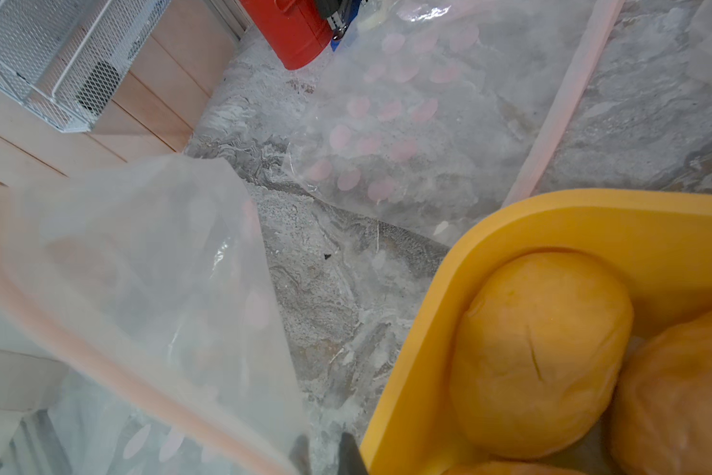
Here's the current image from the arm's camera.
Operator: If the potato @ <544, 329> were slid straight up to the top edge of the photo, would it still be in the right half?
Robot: yes
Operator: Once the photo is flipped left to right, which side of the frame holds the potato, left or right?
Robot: left
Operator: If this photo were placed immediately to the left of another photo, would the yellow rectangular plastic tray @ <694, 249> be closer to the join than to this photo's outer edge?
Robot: yes
